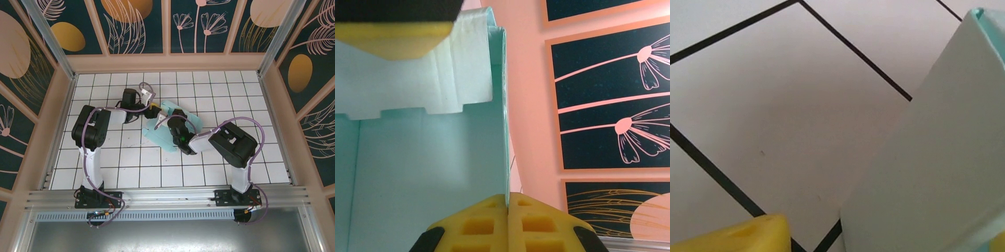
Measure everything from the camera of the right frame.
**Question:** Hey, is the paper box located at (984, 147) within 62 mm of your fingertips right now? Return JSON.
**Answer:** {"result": true}

